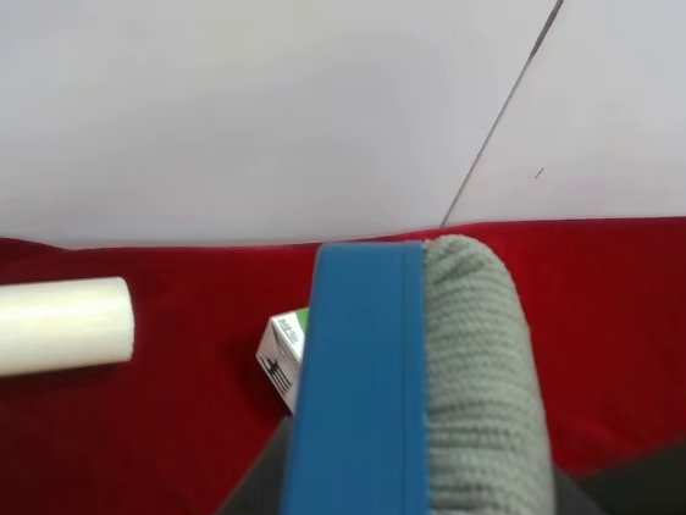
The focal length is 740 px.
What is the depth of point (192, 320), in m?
0.484
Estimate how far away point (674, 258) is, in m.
0.756
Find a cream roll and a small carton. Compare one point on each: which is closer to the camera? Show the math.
Cream roll: pixel (54, 327), depth: about 39.9 cm
Small carton: pixel (283, 356), depth: about 45.6 cm
Comparison: 39.9 < 45.6
Closer to the camera: cream roll
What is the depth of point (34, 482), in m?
0.377
